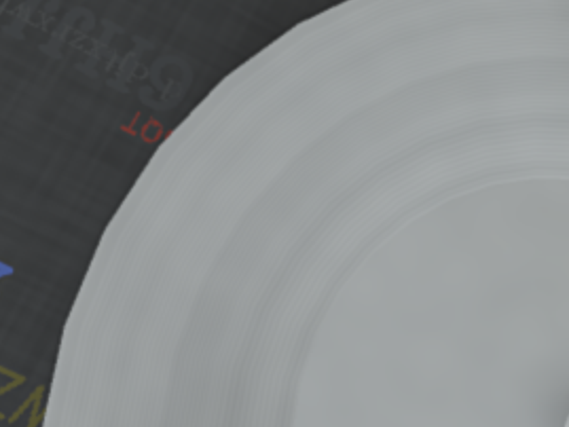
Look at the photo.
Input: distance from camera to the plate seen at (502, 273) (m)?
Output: 0.224 m
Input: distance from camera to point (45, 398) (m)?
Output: 0.214 m
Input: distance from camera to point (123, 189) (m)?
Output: 0.224 m
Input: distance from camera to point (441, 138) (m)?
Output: 0.224 m
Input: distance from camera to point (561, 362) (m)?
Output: 0.221 m
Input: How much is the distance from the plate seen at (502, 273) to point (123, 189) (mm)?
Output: 98 mm
